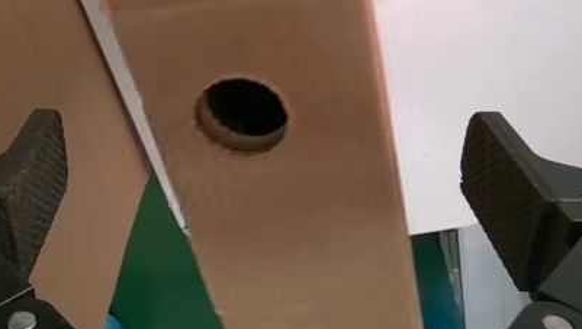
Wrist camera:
Q: farther from camera: pixel (x=428, y=9) or pixel (x=320, y=26)? Tell me briefly.
A: pixel (x=428, y=9)
Q: Give me the depth of pixel (x=563, y=28). Tell me briefly.
A: I'd estimate 40.9 centimeters.
Q: In the actual world, pixel (x=485, y=35) is how far from pixel (x=539, y=78)? Tell me briefly.
A: Roughly 5.3 centimeters in a straight line.
Q: What's the distance to pixel (x=539, y=78) from the camera position? Tell me briefly.
A: Its depth is about 43.4 centimeters.
Q: how far away is pixel (x=485, y=35) from the camera in this shot
Tell me briefly.
A: Roughly 41.2 centimeters.
Q: Estimate the distance between the camera and pixel (x=530, y=74). Tell me briefly.
A: It's about 43.2 centimeters away.
Q: What's the camera depth reading for pixel (x=391, y=57)? Tell me briefly.
A: That's 42.2 centimeters.
